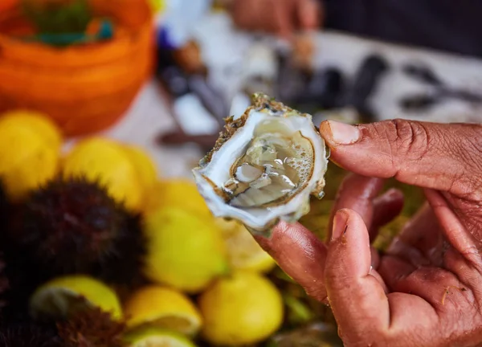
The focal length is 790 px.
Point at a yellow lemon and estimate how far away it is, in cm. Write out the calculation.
Pixel: (69, 295)
Endpoints: (30, 297), (116, 296)
Size in pixels = √((116 - 30)² + (297 - 296)²) = 86 px
True size ≈ 5.3 cm
Distance = focal length × true size / size in pixels = 790 × 5.3 / 86 = 48.7 cm
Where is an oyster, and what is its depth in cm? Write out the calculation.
Pixel: (263, 166)
Endpoints: (218, 216), (308, 115)
Size in pixels = √((308 - 218)² + (216 - 115)²) = 135 px
True size ≈ 7.4 cm
Distance = focal length × true size / size in pixels = 790 × 7.4 / 135 = 43.3 cm
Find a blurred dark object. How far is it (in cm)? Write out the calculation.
Pixel: (79, 233)
Endpoints: (17, 210), (144, 254)
Size in pixels = √((144 - 17)² + (254 - 210)²) = 134 px
True size ≈ 8.5 cm
Distance = focal length × true size / size in pixels = 790 × 8.5 / 134 = 50.1 cm
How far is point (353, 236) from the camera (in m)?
0.402
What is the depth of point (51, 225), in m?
0.496
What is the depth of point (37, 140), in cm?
57.5
